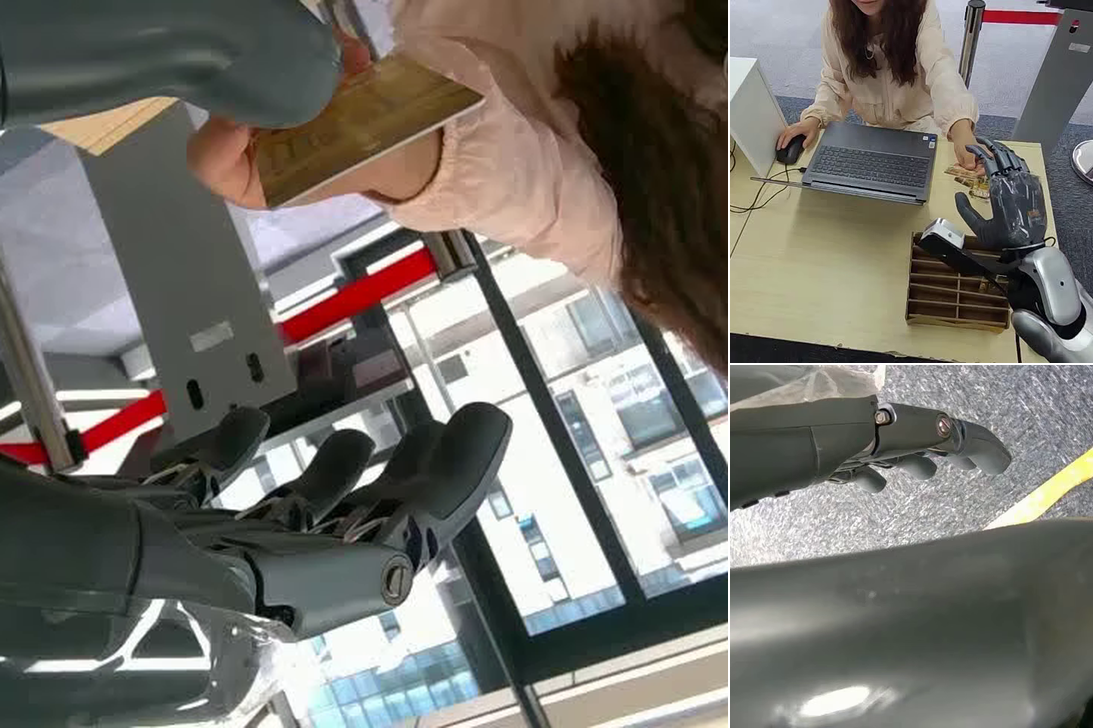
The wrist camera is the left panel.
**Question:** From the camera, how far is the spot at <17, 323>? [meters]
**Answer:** Somewhere near 1.341 meters.

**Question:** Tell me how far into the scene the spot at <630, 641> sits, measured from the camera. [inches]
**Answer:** 129.5 inches from the camera.

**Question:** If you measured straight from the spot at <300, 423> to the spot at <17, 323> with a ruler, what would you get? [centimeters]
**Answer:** 75.3 centimeters or so.

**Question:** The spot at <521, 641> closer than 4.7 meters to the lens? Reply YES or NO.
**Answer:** YES

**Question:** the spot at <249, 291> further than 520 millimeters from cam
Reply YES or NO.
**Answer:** YES

